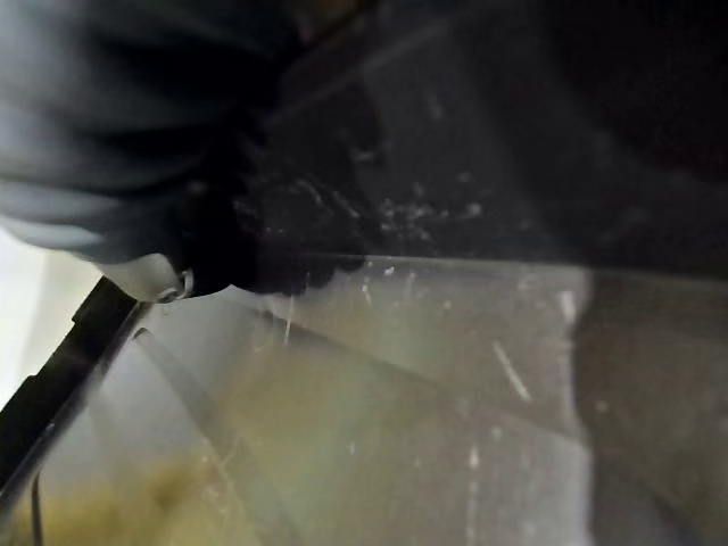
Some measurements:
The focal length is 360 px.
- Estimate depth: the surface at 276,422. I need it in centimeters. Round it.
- Depth: 7 centimeters.
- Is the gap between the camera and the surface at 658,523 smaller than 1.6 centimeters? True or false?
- false
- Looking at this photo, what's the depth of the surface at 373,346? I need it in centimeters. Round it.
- 6 centimeters.
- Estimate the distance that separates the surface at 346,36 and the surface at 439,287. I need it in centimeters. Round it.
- approx 4 centimeters
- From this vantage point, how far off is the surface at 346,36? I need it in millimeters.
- Roughly 39 millimeters from the viewpoint.
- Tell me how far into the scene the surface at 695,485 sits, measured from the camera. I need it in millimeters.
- It's about 31 millimeters away.
